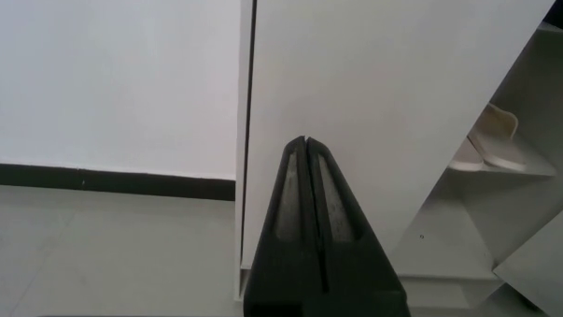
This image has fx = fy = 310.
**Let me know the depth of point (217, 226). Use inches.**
About 31.8 inches.

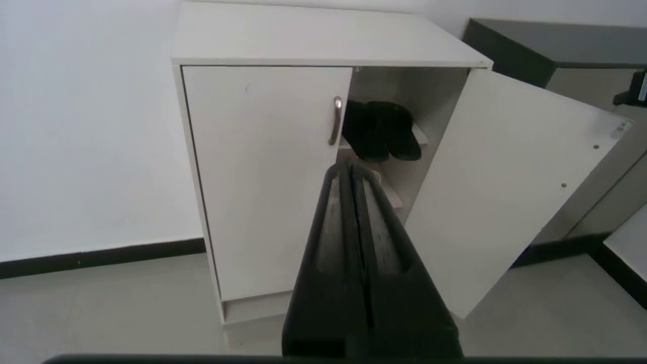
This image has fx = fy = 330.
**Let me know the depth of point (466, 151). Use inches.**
About 28.6 inches.

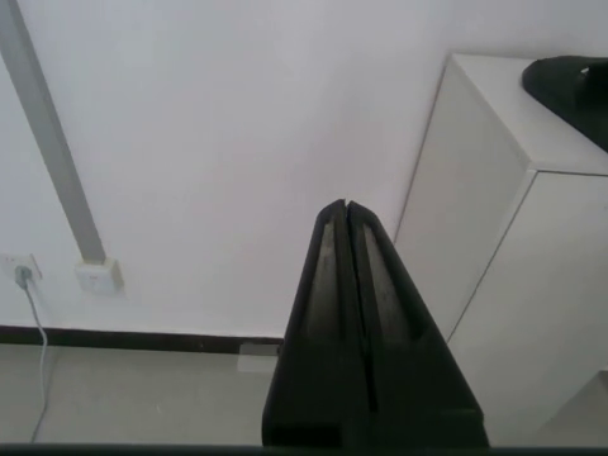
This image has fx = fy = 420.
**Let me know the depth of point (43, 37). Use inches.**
About 24.6 inches.

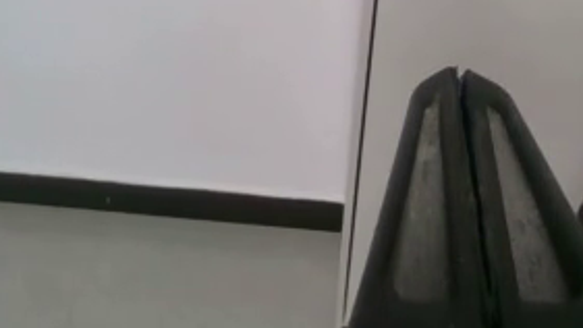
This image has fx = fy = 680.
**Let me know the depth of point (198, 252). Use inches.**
About 51.3 inches.

